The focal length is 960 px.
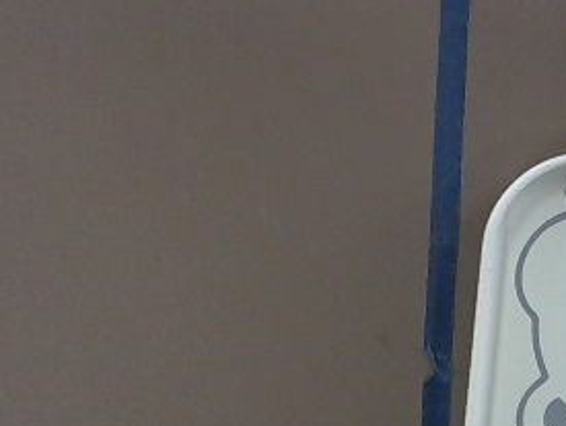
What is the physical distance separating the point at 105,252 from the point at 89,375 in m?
0.043

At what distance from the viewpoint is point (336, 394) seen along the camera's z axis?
332 millimetres

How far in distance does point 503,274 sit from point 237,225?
93 millimetres

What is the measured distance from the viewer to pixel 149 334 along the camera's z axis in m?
0.332

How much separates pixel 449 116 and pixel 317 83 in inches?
1.84

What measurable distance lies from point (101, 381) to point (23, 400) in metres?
0.027

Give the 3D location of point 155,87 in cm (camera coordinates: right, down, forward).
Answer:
(-4.3, -4.2, 32.8)

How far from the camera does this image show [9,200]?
32.9 centimetres

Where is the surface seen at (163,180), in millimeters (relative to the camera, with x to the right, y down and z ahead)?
(-41, -11, 329)

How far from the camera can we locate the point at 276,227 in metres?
0.330

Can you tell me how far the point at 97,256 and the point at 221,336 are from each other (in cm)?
5.0

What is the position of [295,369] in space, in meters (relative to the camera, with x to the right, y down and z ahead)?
(0.004, 0.054, 0.332)

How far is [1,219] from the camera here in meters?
0.330

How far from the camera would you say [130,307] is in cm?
33.1

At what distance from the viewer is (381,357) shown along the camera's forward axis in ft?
1.089

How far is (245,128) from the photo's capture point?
328 mm

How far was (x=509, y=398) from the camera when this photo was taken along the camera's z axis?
33.0 cm

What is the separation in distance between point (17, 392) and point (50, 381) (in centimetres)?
1.2
